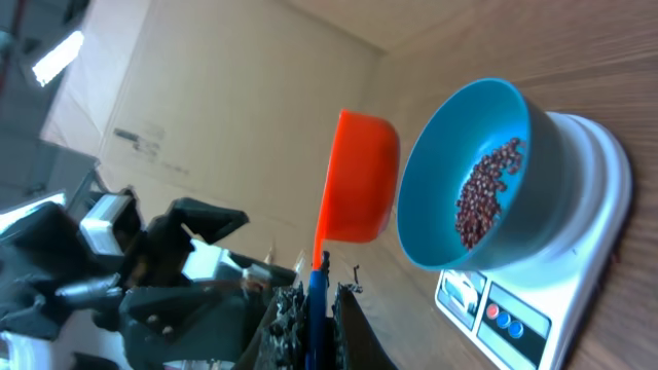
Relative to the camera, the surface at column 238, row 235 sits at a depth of 108.4 centimetres.
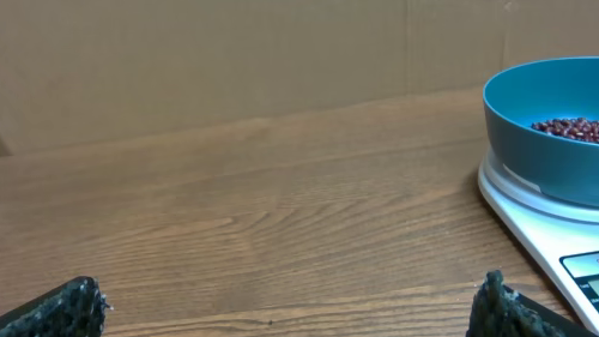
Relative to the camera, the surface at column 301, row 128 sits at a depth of 56.2 centimetres.
